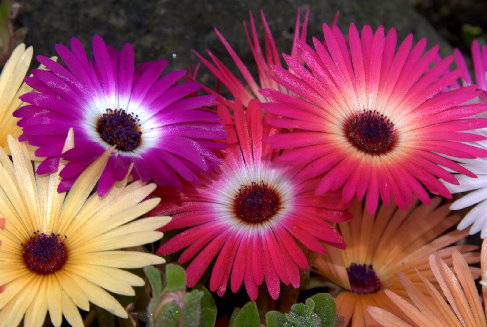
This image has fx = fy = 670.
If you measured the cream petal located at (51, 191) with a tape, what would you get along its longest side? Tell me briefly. Around 2.0 cm long.
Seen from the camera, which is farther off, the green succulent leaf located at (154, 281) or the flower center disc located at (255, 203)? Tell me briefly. That would be the flower center disc.
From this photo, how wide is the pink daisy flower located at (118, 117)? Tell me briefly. roughly 4.1 cm
